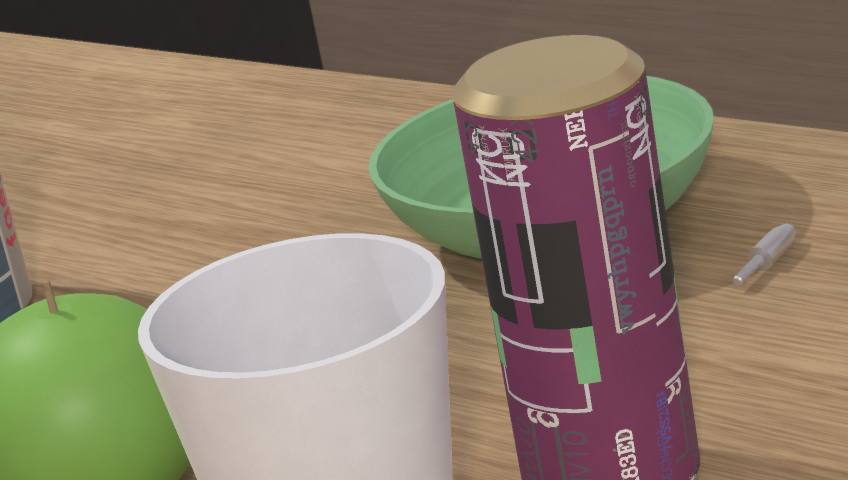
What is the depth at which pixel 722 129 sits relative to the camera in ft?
2.855

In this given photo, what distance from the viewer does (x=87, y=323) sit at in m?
0.641

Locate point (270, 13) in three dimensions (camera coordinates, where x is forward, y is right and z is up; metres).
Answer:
(2.474, -0.178, 0.262)

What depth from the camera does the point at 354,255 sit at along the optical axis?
0.603m

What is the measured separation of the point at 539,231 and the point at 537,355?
0.129ft

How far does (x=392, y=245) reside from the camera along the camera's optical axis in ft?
1.948

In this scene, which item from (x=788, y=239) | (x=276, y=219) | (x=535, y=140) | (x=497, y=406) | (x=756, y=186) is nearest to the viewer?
(x=535, y=140)

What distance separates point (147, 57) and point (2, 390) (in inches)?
18.80

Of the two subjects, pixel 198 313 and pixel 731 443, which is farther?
pixel 731 443

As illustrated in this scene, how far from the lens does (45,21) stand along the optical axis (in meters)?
2.753

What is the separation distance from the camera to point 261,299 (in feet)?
1.994

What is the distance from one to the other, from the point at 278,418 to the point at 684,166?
263 millimetres

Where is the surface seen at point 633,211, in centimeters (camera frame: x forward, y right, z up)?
(57.8, 5.7, 0.8)

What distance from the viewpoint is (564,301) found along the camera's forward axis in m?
0.582

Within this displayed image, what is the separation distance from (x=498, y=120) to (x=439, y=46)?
2.830 m

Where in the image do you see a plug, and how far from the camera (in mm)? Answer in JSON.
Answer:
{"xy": [766, 252], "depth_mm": 743}

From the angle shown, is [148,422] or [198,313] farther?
[148,422]

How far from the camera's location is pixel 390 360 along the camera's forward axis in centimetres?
54.3
